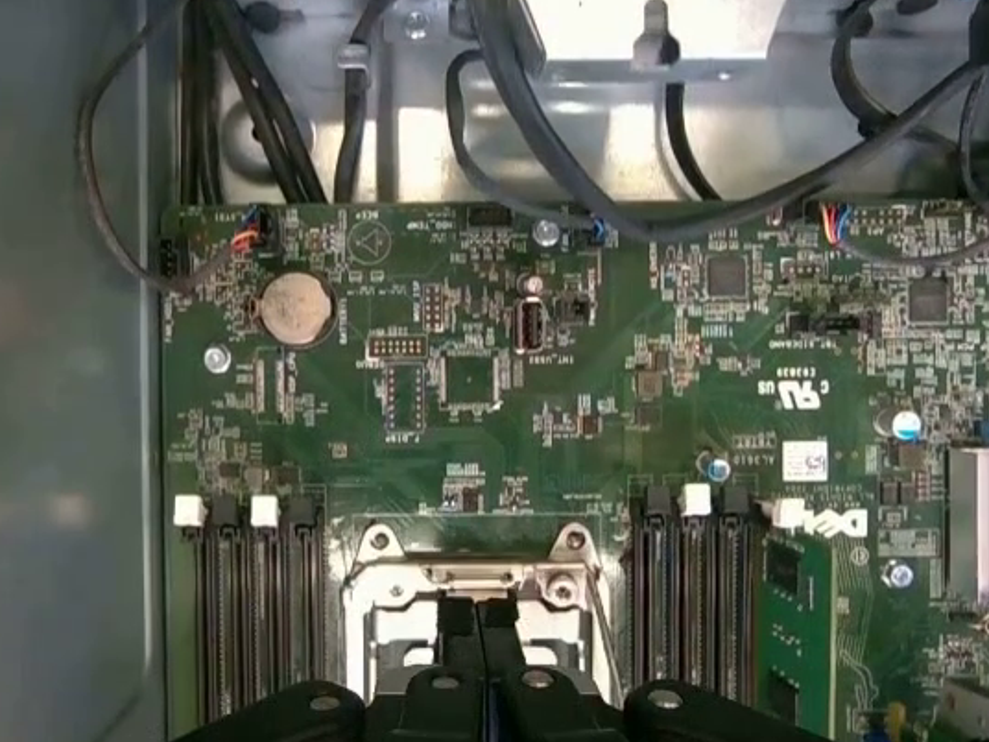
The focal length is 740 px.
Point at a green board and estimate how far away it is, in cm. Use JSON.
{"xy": [746, 347], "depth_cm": 20.9}
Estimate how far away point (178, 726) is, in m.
0.21
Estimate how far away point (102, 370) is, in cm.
18.0
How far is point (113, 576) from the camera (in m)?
0.18
